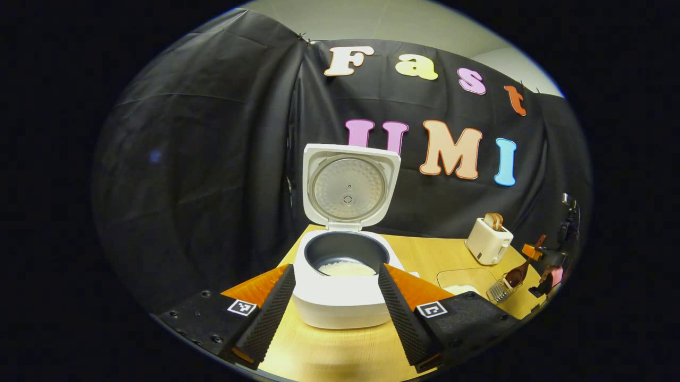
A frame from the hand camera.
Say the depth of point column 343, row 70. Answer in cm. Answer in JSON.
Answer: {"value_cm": 69.4}
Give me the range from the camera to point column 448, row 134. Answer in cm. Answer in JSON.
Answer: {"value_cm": 62.4}
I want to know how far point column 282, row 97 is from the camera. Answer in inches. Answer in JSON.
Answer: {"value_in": 26.0}
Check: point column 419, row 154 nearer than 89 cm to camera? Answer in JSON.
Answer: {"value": true}
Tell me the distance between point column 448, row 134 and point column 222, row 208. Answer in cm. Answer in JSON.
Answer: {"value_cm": 101.3}
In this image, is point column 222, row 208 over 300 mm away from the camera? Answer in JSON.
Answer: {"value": true}
